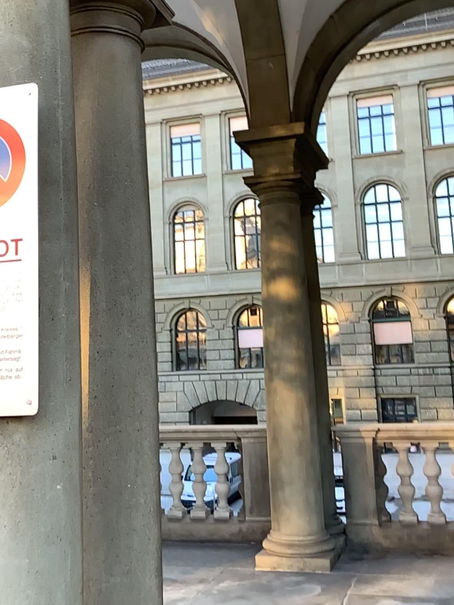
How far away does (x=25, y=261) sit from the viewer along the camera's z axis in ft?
7.77

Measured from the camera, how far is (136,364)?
3056 mm

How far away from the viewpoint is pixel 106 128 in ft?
10.1

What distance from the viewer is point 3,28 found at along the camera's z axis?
2.49 metres

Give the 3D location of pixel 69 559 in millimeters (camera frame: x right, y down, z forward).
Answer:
(-478, 778, 2444)

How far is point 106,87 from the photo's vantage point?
122 inches

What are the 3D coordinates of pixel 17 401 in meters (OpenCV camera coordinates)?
(-0.61, 0.29, 2.31)

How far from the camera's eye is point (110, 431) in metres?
3.00

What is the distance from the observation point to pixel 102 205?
3058 mm

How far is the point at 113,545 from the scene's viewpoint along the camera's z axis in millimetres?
2994

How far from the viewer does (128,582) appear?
9.80 feet
